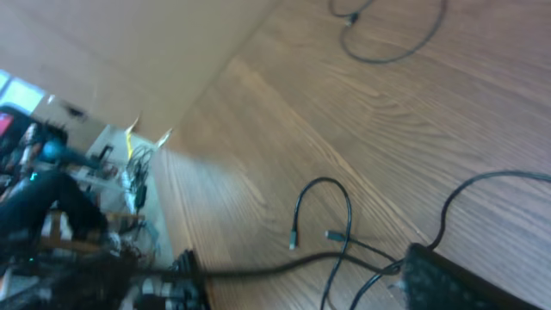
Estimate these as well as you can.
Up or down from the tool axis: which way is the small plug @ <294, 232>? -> Down.
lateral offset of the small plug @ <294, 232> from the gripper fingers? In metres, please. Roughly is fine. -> Right: 0.03 meters.
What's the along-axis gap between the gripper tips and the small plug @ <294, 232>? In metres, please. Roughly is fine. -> Roughly 0.30 meters.
